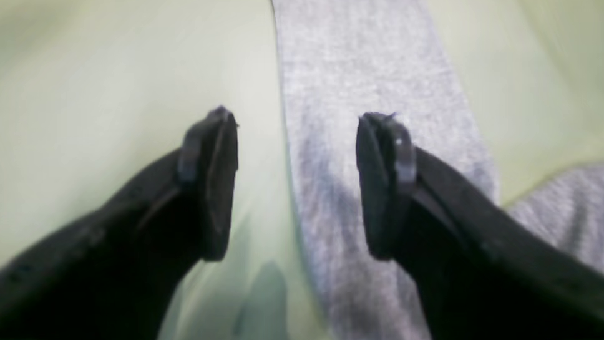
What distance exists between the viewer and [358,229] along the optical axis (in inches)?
6.36

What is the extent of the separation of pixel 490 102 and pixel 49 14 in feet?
0.808

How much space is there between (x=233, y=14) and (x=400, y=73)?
101 millimetres

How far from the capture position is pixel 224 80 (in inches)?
6.79

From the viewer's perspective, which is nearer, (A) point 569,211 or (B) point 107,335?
(B) point 107,335

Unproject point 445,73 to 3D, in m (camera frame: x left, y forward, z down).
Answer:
(-0.087, 0.204, -0.059)

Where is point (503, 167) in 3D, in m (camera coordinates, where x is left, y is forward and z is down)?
(-0.113, 0.191, -0.001)

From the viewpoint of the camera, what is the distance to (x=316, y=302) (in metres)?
0.147

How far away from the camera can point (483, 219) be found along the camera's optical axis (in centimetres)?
6.7

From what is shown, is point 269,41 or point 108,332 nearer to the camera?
point 108,332

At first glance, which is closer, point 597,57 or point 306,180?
point 306,180

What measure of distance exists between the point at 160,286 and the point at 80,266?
0.024 meters

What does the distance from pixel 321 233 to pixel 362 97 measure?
0.258 ft

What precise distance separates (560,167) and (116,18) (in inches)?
10.31

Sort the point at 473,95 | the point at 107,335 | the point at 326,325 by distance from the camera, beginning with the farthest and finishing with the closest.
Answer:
the point at 473,95
the point at 326,325
the point at 107,335

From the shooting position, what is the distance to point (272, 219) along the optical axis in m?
0.155

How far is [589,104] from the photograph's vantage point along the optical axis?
0.727ft

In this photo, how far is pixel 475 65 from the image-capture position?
0.211 meters

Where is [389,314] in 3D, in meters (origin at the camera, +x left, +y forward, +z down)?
(-0.039, 0.151, 0.064)

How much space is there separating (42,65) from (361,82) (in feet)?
0.520

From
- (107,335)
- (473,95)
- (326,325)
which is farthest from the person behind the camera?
(473,95)

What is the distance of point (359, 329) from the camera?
146 millimetres

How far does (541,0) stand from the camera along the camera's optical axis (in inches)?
9.61
